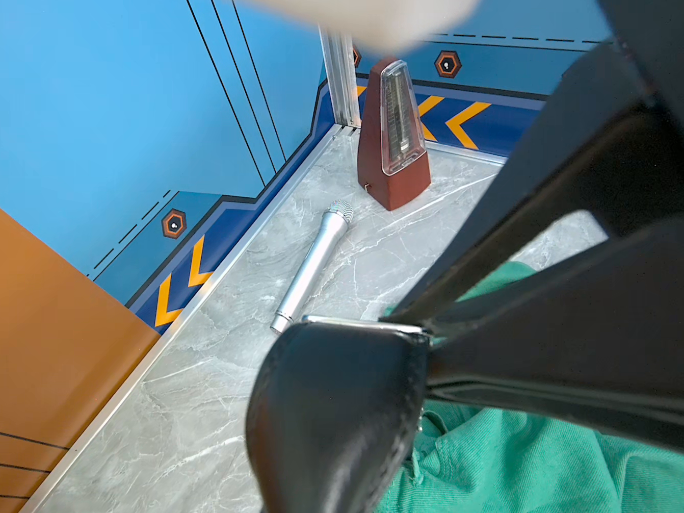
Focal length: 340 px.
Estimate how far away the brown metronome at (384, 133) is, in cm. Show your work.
True size: about 9.6 cm
Opposite edges: (360, 137), (422, 129)
Size in pixels = sqrt((422 - 360)^2 + (137 - 129)^2) = 63 px
Distance = focal length * true size / size in pixels = 340 * 9.6 / 63 = 51.8 cm
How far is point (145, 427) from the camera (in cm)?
49.1
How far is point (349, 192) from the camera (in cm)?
64.2
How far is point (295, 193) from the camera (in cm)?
67.7
